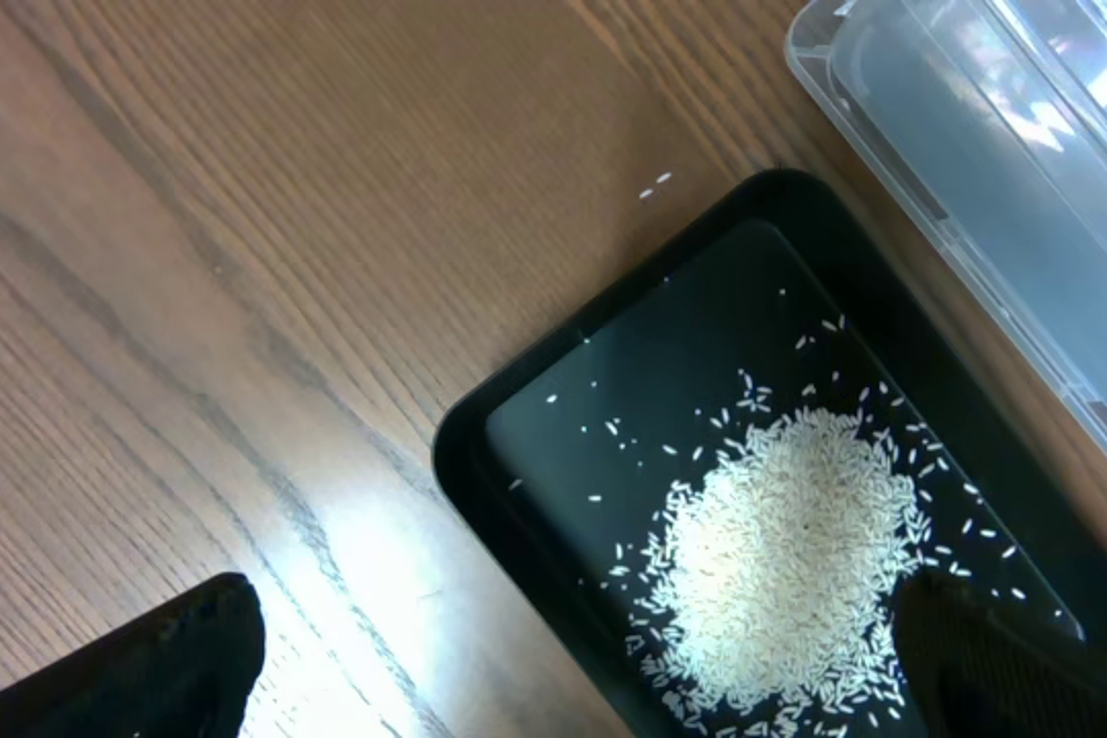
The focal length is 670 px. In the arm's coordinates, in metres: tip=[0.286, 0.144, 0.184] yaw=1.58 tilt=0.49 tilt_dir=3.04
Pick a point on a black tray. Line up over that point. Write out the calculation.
Black tray: at (775, 267)
Spot straight below the gripper: (543, 464)
Offset right in the picture ≈ 0.100 m
Offset up in the picture ≈ 0.086 m
Picture right, in the arm's axes = (cos(yaw), sin(yaw)) = (cos(1.58), sin(1.58)) = (-0.009, 1.000)
Picture up, in the arm's axes = (-sin(yaw), cos(yaw)) = (-1.000, -0.009)
Move = offset right * picture right + offset up * picture up = 0.100 * (-0.009, 1.000) + 0.086 * (-1.000, -0.009) = (-0.087, 0.099) m
New position = tip + move = (0.286, 0.144) + (-0.087, 0.099) = (0.199, 0.243) m
Length of the move = sqrt((-0.087)^2 + 0.099^2) = 0.132 m
Lined up already (within 0.02 m)? 0.132 >= 0.02, so no
